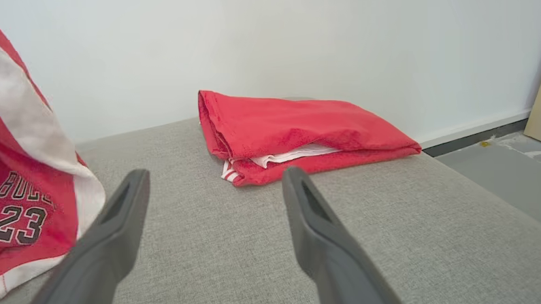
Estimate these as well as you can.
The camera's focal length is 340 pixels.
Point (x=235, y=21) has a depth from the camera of 59.9 centimetres.
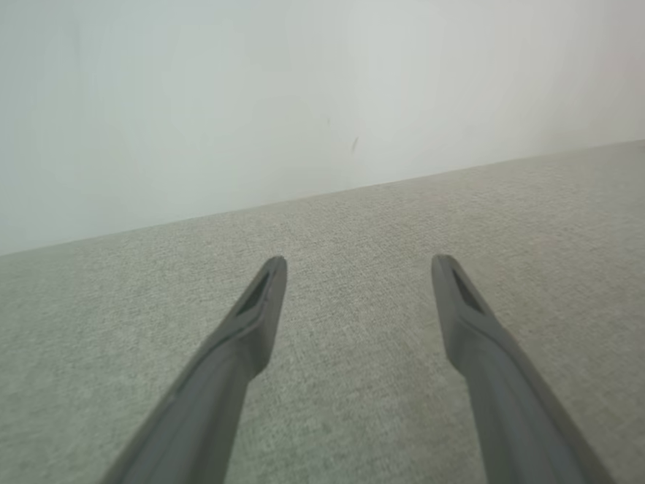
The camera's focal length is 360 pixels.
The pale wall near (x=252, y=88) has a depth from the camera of 40.1 centimetres.
